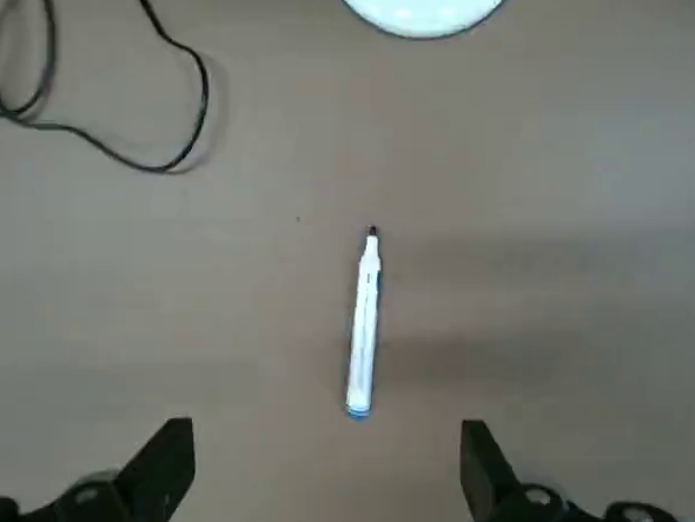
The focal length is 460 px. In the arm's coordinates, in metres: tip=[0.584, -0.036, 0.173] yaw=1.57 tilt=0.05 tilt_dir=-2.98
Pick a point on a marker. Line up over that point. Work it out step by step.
Marker: pixel (362, 322)
Going straight down, the gripper lands at: (348, 329)
Offset right in the image ≈ 0.010 m
Offset up in the image ≈ 0.006 m
Image right, in the arm's axes = (cos(yaw), sin(yaw)) = (cos(1.57), sin(1.57)) = (0.001, 1.000)
Image up, in the arm's axes = (-sin(yaw), cos(yaw)) = (-1.000, 0.001)
Move = offset right × image right + offset up × image up = 0.010 × (0.001, 1.000) + 0.006 × (-1.000, 0.001) = (-0.006, 0.010) m
Target = tip + move = (0.584, -0.036) + (-0.006, 0.010) = (0.578, -0.026) m
Length of the move = √((-0.006)² + 0.010²) = 0.012 m
Lined up before moving (within 0.02 m)? 0.012 < 0.02, so yes
